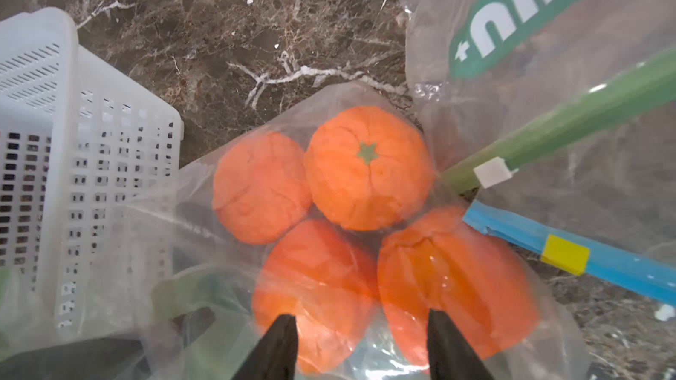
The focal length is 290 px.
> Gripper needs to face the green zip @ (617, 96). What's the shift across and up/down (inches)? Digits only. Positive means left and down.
-2.9, -2.6
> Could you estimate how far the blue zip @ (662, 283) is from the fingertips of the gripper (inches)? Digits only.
4.3
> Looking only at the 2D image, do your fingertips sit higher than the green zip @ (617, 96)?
no
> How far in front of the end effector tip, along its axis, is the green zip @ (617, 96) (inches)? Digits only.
0.9
